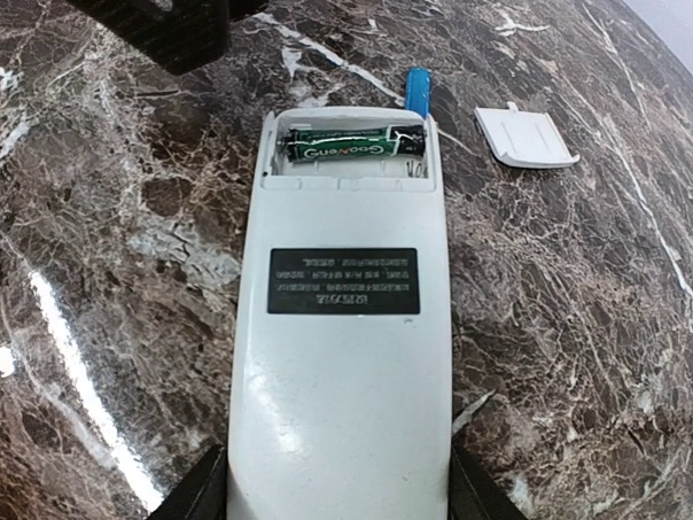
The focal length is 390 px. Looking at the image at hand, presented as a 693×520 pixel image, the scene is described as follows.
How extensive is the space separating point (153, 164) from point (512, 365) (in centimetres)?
14.3

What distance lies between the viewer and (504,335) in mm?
129

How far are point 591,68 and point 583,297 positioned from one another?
0.191 meters

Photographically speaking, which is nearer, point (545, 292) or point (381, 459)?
point (381, 459)

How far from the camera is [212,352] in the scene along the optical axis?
106 millimetres

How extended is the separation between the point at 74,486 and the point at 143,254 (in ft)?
0.246

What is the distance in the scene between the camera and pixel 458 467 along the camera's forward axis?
8.0 cm

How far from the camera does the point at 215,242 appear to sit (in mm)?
118

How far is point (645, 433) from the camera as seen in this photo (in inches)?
5.03

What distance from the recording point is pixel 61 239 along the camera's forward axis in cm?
10.6

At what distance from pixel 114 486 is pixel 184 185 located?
0.097m

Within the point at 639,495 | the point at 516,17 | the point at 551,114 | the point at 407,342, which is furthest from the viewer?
the point at 516,17

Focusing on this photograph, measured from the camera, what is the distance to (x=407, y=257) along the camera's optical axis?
98 mm

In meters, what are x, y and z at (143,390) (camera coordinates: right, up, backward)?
(-0.057, -0.037, -0.097)

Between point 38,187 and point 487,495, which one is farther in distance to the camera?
point 38,187

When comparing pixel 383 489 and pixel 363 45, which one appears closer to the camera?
pixel 383 489

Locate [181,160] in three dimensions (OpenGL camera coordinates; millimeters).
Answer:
(-57, 35, -126)

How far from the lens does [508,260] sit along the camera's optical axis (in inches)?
5.54

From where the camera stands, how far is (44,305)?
97mm

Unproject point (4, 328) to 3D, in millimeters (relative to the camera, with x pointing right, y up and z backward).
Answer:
(-109, -21, -91)

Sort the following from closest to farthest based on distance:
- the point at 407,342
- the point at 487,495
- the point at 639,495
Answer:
the point at 487,495
the point at 407,342
the point at 639,495

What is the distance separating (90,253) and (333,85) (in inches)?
4.48

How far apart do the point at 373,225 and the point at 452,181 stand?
0.063 m
